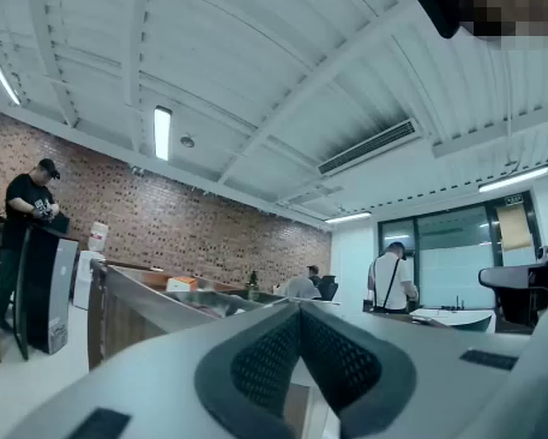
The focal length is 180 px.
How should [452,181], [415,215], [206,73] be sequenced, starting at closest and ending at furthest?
[206,73] → [452,181] → [415,215]

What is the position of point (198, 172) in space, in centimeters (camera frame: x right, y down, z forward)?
(-188.9, -115.0, 433.5)

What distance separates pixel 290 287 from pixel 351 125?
2636 mm

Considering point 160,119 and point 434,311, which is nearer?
point 160,119

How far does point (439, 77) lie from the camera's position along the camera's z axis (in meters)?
1.195

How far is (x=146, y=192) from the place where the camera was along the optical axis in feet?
12.147

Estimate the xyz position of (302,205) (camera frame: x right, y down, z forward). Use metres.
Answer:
(0.841, -0.407, 5.265)

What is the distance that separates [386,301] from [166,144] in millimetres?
3931

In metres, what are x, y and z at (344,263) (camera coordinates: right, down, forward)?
(2.257, 1.448, 5.499)

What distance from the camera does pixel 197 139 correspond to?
337.6 cm

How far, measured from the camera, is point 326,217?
5.744 m

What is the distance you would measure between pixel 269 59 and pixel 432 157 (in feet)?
8.988

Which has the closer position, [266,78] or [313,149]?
[266,78]

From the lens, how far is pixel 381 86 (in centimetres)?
162.8

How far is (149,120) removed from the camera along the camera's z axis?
9.597 feet

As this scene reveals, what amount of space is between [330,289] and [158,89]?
189.14 inches

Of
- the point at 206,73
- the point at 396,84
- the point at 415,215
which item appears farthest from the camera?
the point at 415,215

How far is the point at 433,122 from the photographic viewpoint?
1804mm

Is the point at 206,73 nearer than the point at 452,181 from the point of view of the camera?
Yes

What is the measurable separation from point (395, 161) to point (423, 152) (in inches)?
18.16

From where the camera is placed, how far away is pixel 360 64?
145.3cm

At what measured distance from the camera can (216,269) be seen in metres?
4.242

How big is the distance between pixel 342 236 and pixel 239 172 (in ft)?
12.732
